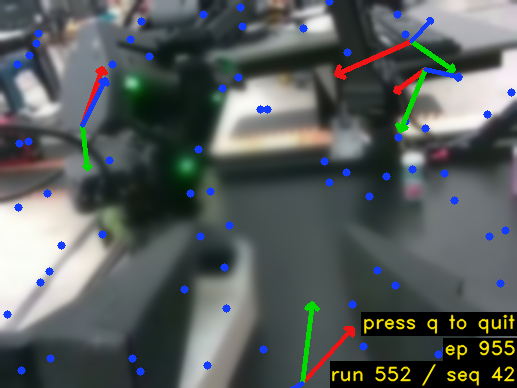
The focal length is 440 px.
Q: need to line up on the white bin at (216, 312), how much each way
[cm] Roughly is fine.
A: 3 centimeters to the left, then 26 centimeters down
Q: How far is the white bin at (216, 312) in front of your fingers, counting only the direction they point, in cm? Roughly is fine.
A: About 30 centimeters
